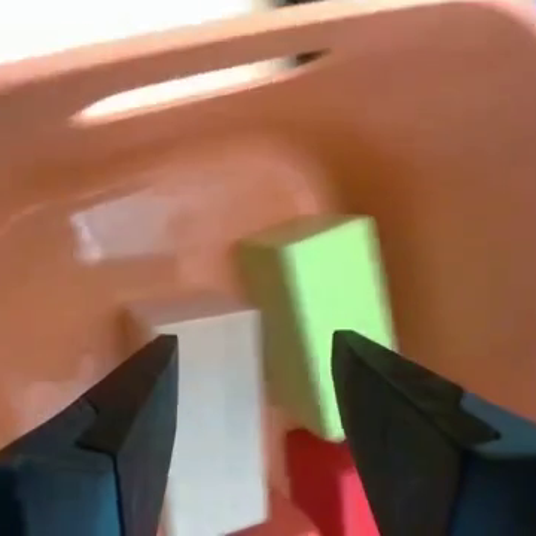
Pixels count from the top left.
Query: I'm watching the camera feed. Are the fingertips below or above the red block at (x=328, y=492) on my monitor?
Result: In the image, the fingertips are above the red block at (x=328, y=492).
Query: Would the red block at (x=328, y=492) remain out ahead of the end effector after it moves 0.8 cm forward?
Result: yep
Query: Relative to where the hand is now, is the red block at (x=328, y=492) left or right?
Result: For the red block at (x=328, y=492), it's right.
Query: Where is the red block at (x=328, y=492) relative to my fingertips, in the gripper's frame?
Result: The gripper should go 2.8 cm right, 5.9 cm down and 1.8 cm forward.
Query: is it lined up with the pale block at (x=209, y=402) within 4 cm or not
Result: yep
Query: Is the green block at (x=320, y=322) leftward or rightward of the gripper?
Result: Easy: right.
